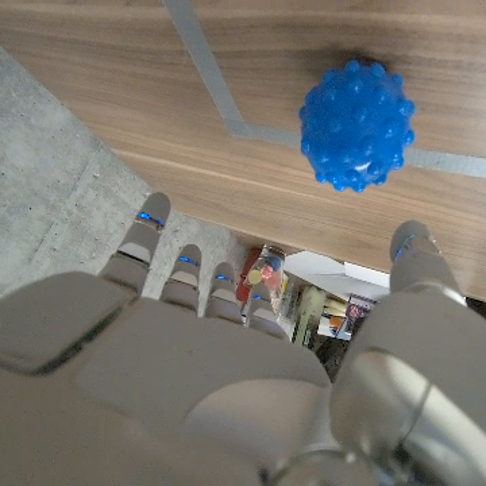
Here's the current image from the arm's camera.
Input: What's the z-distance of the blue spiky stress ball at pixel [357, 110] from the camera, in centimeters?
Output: ~14 centimeters.
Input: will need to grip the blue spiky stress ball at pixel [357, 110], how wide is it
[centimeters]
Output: ~5 centimeters.
